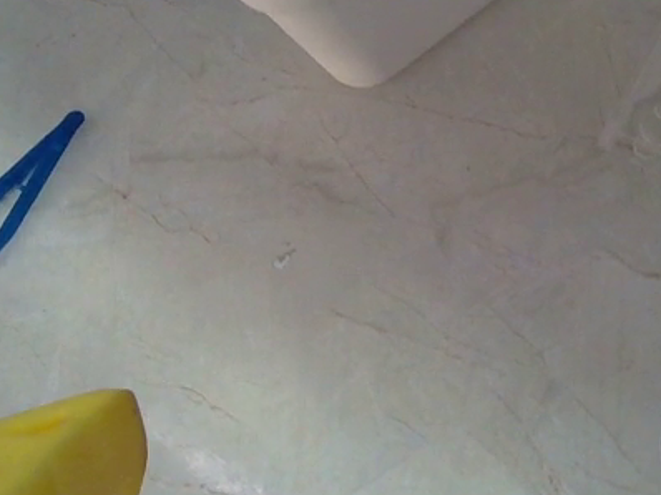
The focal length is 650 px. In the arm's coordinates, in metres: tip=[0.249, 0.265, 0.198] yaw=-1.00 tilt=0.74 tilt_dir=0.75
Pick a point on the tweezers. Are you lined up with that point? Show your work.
Tweezers: at (34, 166)
Spot straight below the gripper: (475, 378)
Gap right in the picture ≈ -0.217 m
Gap up in the picture ≈ 0.103 m
Picture right, in the arm's axes = (cos(yaw), sin(yaw)) = (cos(-1.00), sin(-1.00)) = (0.540, -0.841)
Picture up, in the arm's axes = (-sin(yaw), cos(yaw)) = (0.841, 0.540)
Move = gap right * picture right + gap up * picture up = -0.217 * (0.540, -0.841) + 0.103 * (0.841, 0.540) = (-0.031, 0.238) m
New position = tip + move = (0.249, 0.265) + (-0.031, 0.238) = (0.218, 0.503) m
Length of the move = sqrt((-0.031)^2 + 0.238^2) = 0.240 m
Lined up (within 0.02 m)? 0.240 >= 0.02, so no
